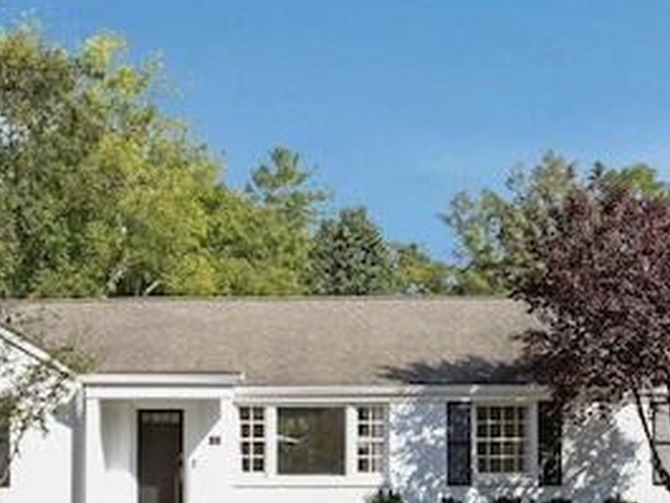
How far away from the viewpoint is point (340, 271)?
4930 centimetres

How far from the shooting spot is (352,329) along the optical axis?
2404 centimetres

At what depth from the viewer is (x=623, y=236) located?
61.7 feet

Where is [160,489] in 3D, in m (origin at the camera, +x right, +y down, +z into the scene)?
(-3.19, 4.34, 21.59)

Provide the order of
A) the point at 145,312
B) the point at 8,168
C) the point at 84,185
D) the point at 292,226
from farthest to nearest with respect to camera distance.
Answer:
the point at 292,226 → the point at 84,185 → the point at 145,312 → the point at 8,168

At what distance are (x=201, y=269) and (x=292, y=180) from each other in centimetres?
1632

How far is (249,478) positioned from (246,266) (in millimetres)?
21230

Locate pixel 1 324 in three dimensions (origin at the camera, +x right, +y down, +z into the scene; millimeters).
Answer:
(-5538, 1217, 19503)

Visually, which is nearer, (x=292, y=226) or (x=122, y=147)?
(x=122, y=147)

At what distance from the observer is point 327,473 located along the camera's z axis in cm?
2144

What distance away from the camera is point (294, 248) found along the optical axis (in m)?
47.0

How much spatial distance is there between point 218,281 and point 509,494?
21372 mm

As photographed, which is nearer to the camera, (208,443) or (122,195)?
(208,443)

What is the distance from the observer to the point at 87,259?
1444 inches

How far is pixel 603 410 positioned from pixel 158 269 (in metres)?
20.9

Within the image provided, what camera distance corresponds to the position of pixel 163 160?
41.1 meters

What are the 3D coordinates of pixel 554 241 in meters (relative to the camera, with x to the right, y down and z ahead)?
(3.48, -0.16, 19.22)

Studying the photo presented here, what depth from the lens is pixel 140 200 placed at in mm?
37945

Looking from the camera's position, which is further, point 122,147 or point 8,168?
point 122,147

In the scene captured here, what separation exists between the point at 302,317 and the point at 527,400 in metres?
5.35

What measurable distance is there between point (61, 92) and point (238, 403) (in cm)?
1078

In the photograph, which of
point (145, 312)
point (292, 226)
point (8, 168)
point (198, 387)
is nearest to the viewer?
point (8, 168)

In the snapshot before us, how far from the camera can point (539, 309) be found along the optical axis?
21180 mm
